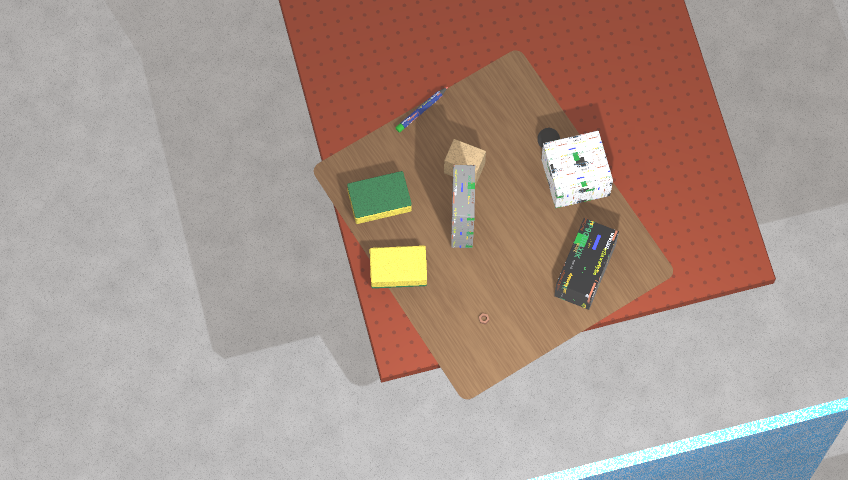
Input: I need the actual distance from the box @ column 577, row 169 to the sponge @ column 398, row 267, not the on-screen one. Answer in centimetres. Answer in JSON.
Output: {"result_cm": 35}
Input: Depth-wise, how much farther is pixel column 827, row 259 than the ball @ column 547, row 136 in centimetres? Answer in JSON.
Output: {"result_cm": 75}
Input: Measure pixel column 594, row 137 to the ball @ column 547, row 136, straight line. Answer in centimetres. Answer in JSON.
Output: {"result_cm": 9}
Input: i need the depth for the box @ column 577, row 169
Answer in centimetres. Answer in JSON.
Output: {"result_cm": 419}
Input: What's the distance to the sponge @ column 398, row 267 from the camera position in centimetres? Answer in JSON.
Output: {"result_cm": 417}
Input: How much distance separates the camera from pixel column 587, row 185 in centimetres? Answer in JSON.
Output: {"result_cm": 418}
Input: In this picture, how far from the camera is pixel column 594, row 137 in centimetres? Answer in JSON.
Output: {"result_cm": 421}
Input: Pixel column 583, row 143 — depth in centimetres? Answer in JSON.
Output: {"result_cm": 421}
